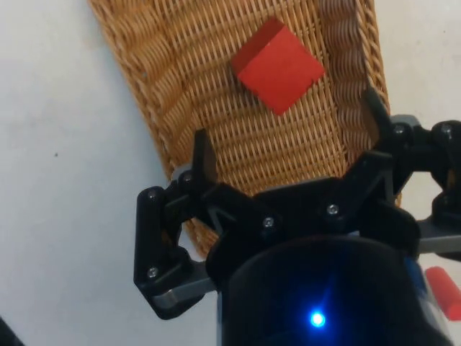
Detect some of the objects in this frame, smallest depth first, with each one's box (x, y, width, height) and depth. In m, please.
- red cube: [231, 18, 93, 97], 0.326 m
- brown wicker basket: [89, 0, 299, 194], 0.372 m
- red cylinder: [426, 267, 35, 54], 0.483 m

